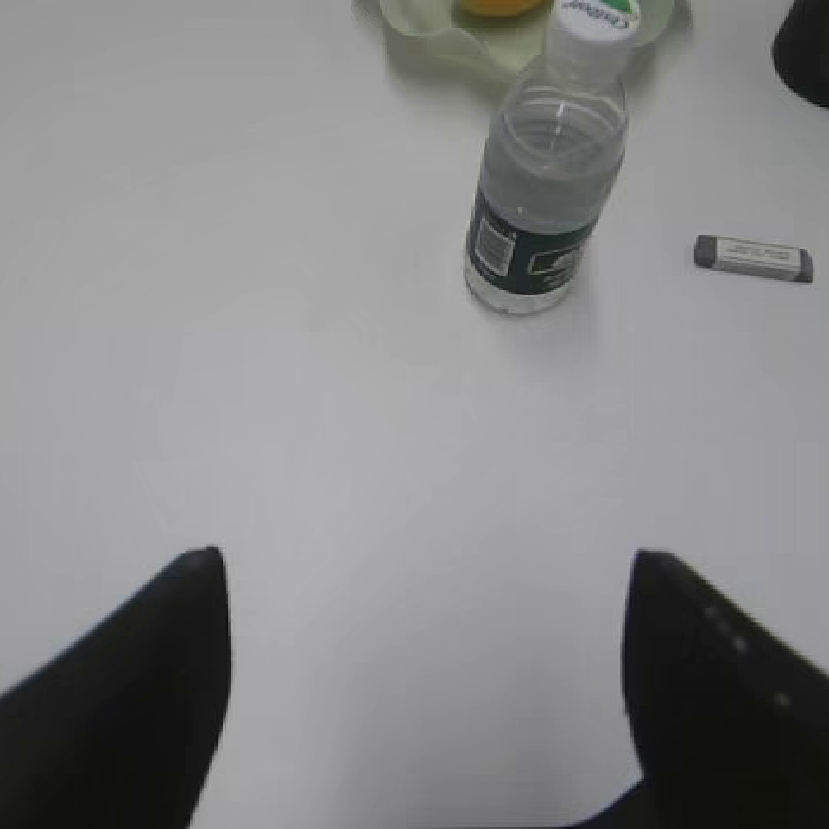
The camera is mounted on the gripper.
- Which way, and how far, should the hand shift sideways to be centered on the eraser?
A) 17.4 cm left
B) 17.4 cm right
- B
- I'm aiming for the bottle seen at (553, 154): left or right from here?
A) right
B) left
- A
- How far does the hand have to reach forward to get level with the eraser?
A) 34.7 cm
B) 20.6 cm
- A
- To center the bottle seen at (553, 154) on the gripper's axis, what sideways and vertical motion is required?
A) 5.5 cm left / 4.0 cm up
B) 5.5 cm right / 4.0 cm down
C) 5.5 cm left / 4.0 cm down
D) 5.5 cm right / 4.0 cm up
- D
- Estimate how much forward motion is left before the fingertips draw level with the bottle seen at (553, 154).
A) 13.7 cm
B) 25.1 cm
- B
